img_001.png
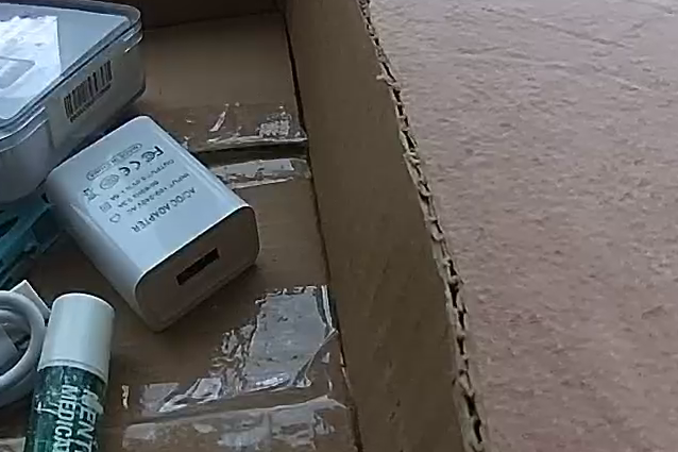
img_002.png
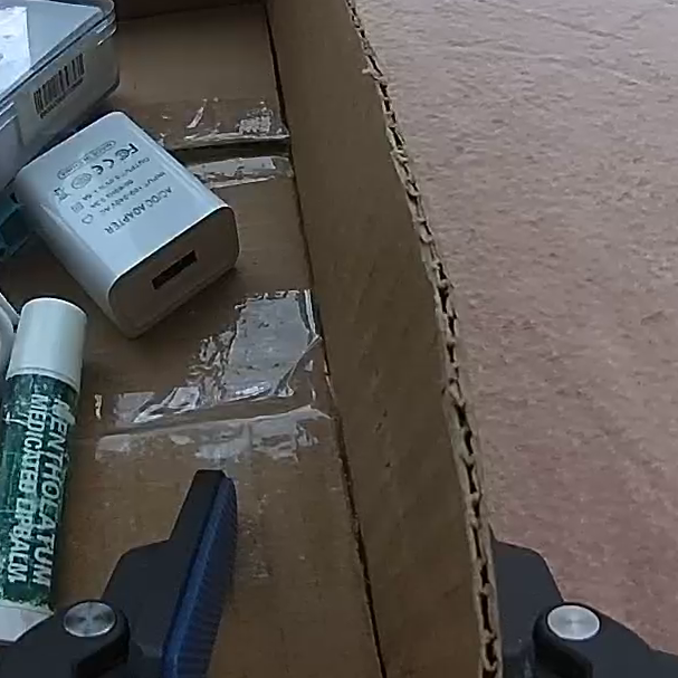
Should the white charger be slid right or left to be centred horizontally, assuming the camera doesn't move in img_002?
right
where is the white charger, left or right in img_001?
left
